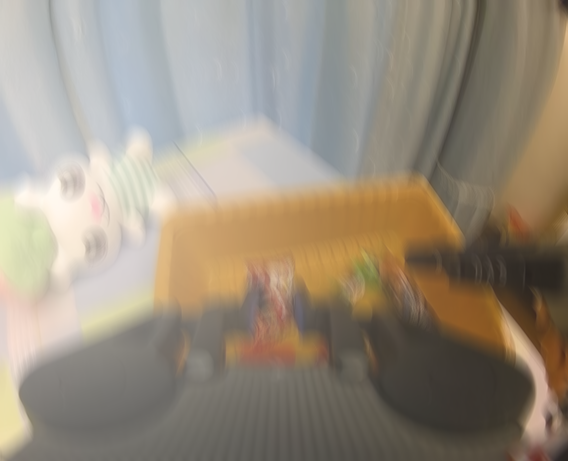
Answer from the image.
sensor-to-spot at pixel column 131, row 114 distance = 44 cm.
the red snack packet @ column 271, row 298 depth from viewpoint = 14 cm.
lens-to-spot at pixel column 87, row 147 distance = 37 cm.
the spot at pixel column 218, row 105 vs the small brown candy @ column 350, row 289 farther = The spot at pixel column 218, row 105.
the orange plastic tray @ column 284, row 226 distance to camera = 26 cm.
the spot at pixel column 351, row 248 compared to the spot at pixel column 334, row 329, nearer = The spot at pixel column 334, row 329.
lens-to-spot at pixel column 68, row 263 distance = 23 cm.
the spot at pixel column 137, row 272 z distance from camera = 27 cm.
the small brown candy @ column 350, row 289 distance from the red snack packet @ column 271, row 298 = 12 cm.
